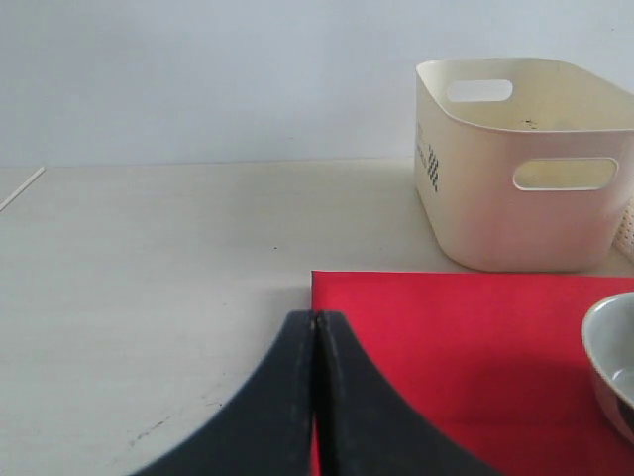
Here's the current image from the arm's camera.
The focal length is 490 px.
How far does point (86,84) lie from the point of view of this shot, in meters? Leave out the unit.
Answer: 0.663
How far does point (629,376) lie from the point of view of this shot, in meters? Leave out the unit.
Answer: 0.332
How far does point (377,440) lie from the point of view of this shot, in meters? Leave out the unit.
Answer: 0.066
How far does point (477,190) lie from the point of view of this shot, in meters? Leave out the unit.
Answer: 0.428
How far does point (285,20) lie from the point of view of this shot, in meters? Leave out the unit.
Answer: 0.625
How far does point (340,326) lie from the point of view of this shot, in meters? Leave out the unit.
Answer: 0.105
